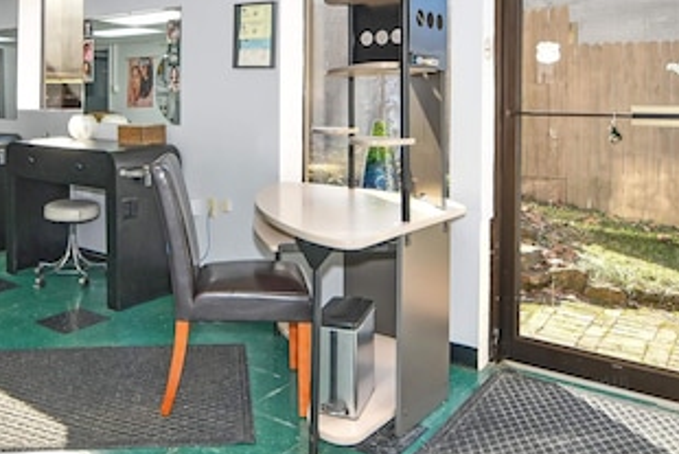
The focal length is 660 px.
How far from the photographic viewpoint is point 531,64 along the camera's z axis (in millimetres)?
3447

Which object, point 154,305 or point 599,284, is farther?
point 154,305

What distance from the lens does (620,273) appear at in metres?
3.51

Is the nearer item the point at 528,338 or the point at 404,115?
the point at 404,115

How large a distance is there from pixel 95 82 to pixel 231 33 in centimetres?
150

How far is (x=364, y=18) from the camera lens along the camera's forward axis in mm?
3326

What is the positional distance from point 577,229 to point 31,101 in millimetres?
4567

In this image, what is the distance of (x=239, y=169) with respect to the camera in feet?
14.1

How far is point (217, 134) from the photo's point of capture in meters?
4.35

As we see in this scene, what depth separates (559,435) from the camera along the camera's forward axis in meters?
2.93

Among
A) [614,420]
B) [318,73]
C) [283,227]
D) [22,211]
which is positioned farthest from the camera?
[22,211]

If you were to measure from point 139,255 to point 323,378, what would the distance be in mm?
1911

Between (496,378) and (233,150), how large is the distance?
2053 millimetres

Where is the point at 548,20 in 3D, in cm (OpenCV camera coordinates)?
(102, -104, 339)

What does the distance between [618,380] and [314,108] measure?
2.12 meters

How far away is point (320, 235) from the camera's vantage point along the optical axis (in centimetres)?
228

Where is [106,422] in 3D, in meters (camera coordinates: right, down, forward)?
(-0.97, 0.79, 2.71)

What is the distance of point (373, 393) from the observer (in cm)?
307

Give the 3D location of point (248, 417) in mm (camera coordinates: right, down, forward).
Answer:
(-397, 782, 2848)

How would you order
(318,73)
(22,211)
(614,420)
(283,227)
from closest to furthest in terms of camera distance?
(283,227)
(614,420)
(318,73)
(22,211)

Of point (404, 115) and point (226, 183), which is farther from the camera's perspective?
point (226, 183)

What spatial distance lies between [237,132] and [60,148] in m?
1.25

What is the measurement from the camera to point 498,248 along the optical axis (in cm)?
357
